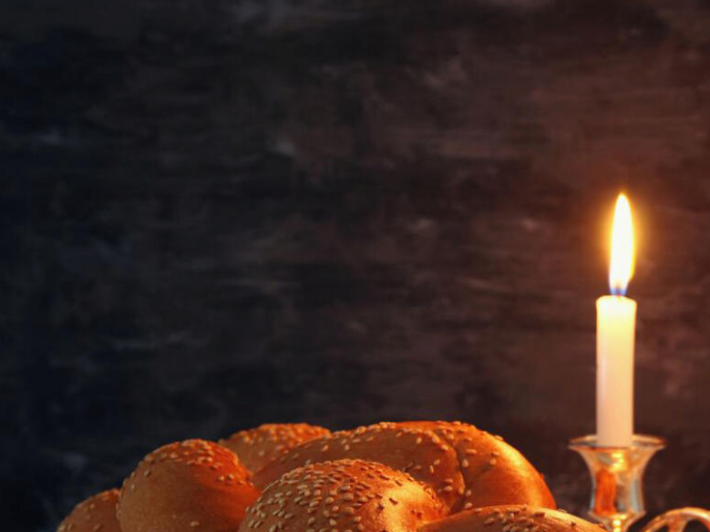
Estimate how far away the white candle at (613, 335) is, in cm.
139.8
